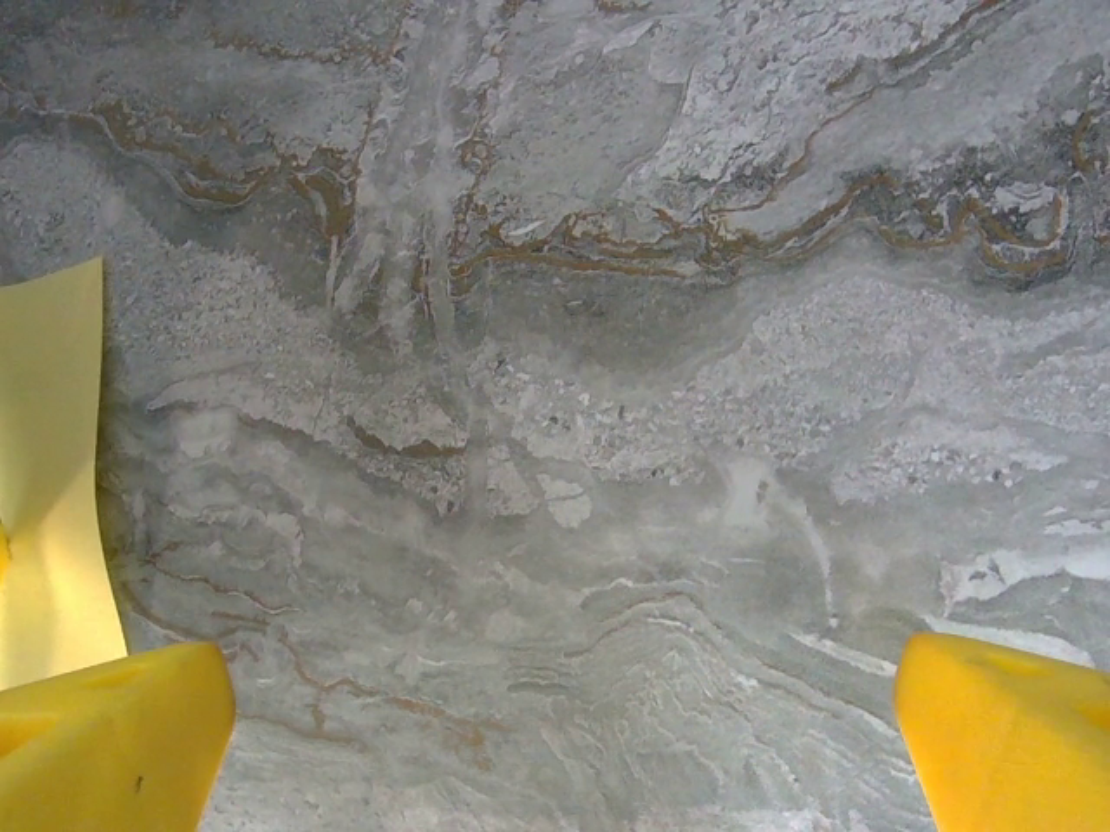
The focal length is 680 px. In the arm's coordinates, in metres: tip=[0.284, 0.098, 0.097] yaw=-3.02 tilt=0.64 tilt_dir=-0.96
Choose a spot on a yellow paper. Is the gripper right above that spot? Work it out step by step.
Yellow paper: pixel (59, 619)
Going straight down, the gripper lands at: (671, 589)
Error right in the image ≈ -0.216 m
Error up in the image ≈ -0.016 m
Image right, in the arm's axes = (cos(yaw), sin(yaw)) = (cos(-3.02), sin(-3.02)) = (-0.993, -0.121)
Image up, in the arm's axes = (-sin(yaw), cos(yaw)) = (0.121, -0.993)
Move = error right · image right + error up · image up = -0.216 · (-0.993, -0.121) + (-0.016) · (0.121, -0.993) = (0.213, 0.042) m
Target = tip + move = (0.284, 0.098) + (0.213, 0.042) = (0.497, 0.140) m
Length of the move = √(0.213² + 0.042²) = 0.217 m
Lined up (within 0.02 m)? 0.217 ≥ 0.02, so no
